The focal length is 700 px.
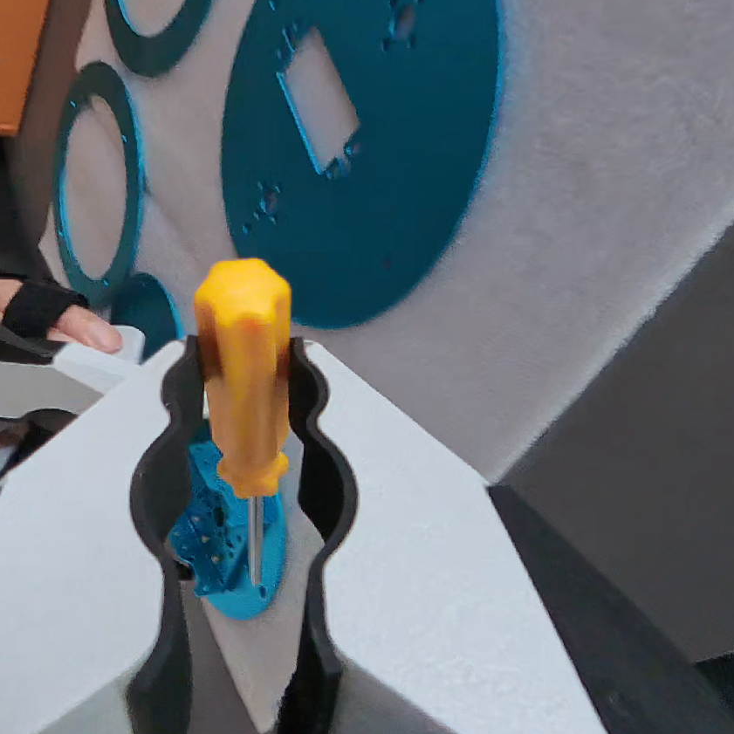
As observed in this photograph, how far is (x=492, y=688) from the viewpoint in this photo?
0.230 ft

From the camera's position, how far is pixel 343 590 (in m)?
0.078

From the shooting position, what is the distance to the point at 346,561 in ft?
0.270

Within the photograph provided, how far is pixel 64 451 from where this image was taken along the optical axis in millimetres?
94

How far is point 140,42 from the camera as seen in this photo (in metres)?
0.299

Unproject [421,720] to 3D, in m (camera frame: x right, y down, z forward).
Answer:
(0.004, 0.034, 0.066)

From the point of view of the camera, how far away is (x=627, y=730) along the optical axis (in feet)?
0.223

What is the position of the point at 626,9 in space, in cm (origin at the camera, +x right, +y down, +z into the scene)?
(4.7, -6.7, 15.0)

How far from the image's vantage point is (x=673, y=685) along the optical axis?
2.89 inches

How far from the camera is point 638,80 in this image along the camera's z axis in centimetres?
14.9

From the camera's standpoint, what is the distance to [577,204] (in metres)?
0.158
